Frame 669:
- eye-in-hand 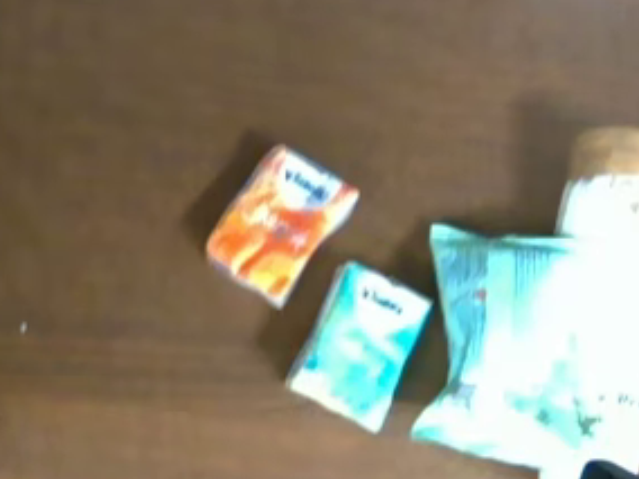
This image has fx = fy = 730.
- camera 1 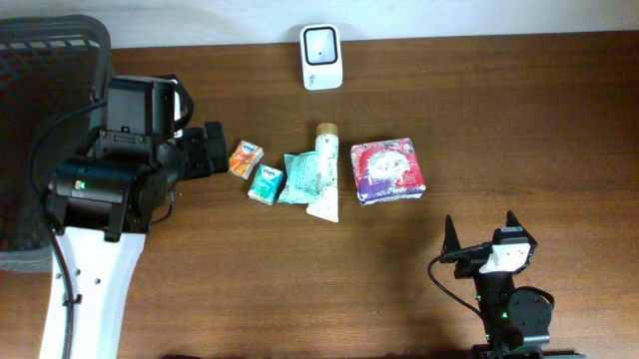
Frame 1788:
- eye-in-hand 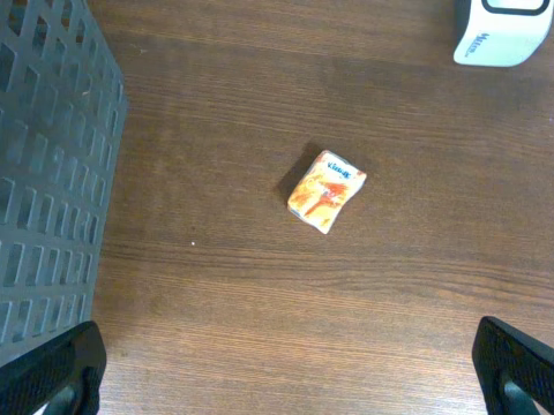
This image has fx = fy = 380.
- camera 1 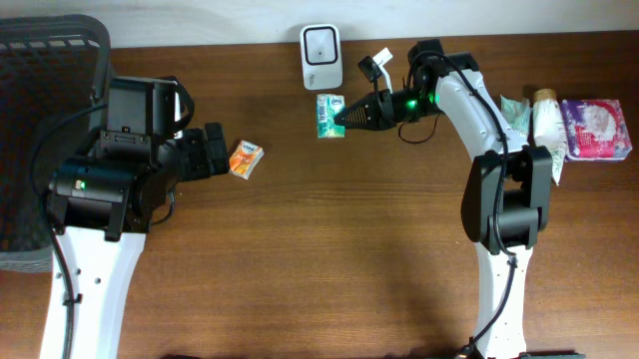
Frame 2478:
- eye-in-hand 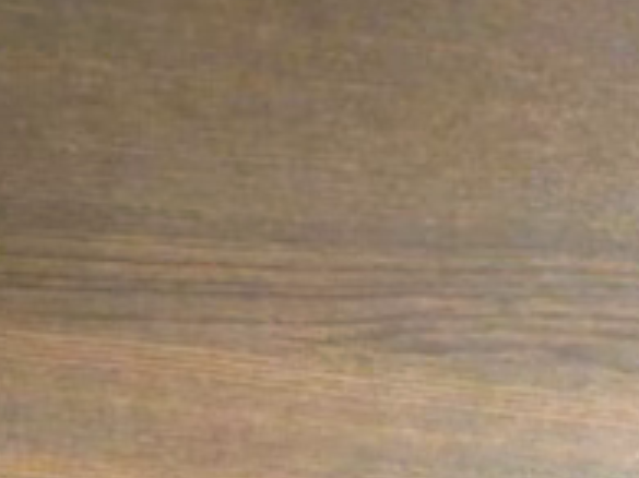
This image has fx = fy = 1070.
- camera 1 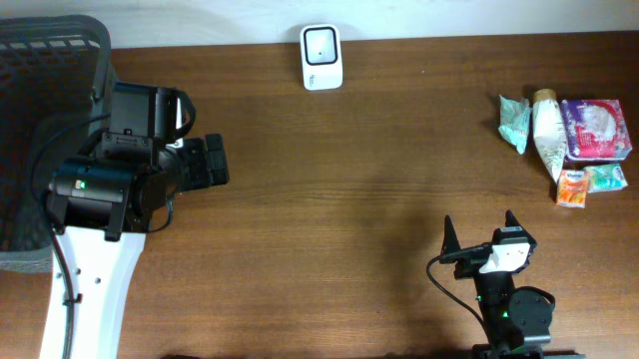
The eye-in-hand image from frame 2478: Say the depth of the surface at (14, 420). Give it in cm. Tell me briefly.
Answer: The surface at (14, 420) is at a depth of 38.3 centimeters.
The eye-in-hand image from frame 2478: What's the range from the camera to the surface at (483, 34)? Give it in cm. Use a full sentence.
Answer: The surface at (483, 34) appears at a camera distance of 41.8 centimeters.
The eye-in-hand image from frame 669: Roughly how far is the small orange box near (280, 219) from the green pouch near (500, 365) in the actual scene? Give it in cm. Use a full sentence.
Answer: The estimated distance from the green pouch near (500, 365) to the small orange box near (280, 219) is 13.5 centimeters.
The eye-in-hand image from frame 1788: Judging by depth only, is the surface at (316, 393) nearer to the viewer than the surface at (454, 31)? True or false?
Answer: true
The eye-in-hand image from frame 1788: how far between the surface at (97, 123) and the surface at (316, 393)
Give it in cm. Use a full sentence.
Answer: The vector from the surface at (97, 123) to the surface at (316, 393) has a length of 34.3 centimeters.
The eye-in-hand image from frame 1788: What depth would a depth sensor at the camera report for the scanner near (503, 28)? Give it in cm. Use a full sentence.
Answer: From the lens, the scanner near (503, 28) is about 39.6 centimeters away.
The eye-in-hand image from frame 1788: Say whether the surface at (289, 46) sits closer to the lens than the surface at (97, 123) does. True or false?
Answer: false
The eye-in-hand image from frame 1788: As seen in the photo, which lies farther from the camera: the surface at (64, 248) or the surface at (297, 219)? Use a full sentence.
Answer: Of the surface at (64, 248) and the surface at (297, 219), the more distant from the viewpoint is the surface at (297, 219).
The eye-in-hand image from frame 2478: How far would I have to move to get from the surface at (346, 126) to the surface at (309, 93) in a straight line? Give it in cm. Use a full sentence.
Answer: The surface at (346, 126) and the surface at (309, 93) sit about 1.9 centimeters from each other.
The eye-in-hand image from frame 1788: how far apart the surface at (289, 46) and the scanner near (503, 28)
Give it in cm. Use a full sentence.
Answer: The surface at (289, 46) and the scanner near (503, 28) are 24.1 centimeters apart.
